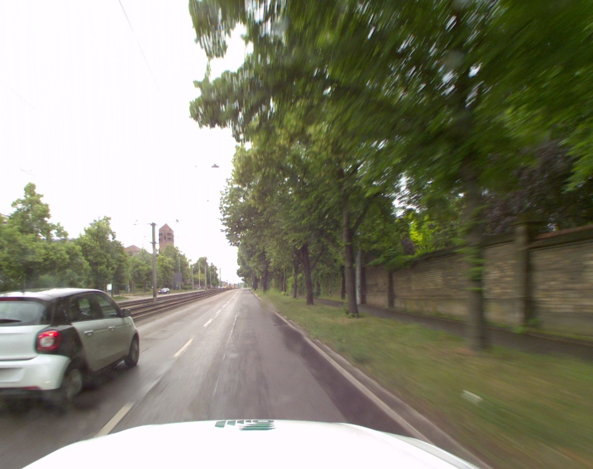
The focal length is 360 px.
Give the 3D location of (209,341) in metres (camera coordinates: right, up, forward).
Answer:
(-2.38, -2.84, 9.28)

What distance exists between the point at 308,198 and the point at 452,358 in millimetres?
9354

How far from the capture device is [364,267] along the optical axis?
918 inches

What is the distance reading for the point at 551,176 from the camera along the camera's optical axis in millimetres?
18675

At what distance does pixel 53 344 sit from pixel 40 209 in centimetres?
3425

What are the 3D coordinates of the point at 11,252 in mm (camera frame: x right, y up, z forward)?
(-21489, -1181, 24249)

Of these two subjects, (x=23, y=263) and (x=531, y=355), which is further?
(x=23, y=263)

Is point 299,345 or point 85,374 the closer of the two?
point 85,374

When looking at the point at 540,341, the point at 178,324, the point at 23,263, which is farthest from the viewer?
the point at 23,263

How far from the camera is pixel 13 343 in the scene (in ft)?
9.62

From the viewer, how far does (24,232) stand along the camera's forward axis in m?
30.7

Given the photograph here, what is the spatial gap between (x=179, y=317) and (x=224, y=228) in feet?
24.9

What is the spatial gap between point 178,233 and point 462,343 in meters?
27.8

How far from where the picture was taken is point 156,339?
9.62 meters

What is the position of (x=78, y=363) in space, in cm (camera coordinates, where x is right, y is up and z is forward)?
(-279, -161, 409)

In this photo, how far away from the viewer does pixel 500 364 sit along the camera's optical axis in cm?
580

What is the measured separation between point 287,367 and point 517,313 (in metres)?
7.01

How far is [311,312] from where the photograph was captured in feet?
53.1

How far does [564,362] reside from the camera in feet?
18.4

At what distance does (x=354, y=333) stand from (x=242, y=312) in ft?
35.5

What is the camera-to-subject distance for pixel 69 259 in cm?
3295

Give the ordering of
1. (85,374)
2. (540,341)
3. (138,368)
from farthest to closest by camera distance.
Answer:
(540,341), (138,368), (85,374)

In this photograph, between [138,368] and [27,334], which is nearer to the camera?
[27,334]
